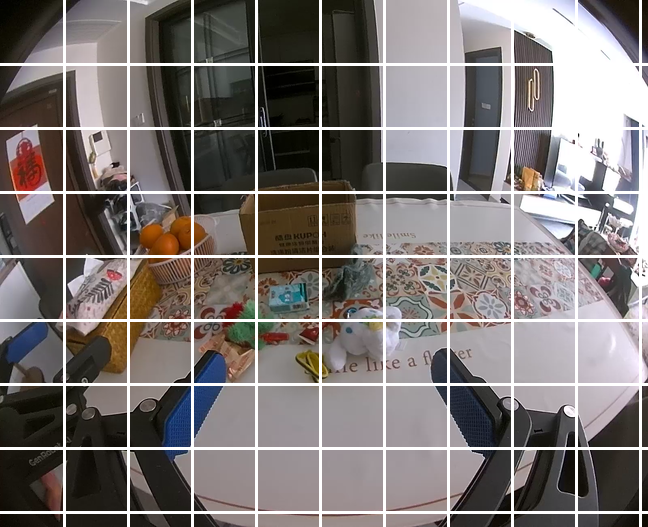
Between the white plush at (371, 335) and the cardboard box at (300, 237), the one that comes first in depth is the white plush.
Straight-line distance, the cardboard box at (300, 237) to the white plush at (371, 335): 250 mm.
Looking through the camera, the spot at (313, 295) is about 492 mm away.
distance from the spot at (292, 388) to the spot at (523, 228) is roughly 886 mm
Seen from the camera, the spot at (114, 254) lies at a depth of 1540 mm.
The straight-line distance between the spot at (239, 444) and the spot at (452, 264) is 557 mm.
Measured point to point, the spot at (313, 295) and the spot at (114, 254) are 2087 mm apart.
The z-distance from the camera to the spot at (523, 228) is 673 mm.
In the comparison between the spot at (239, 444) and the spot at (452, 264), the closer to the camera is the spot at (239, 444).
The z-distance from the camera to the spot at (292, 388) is 342 mm.
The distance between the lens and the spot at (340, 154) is 1700 mm.
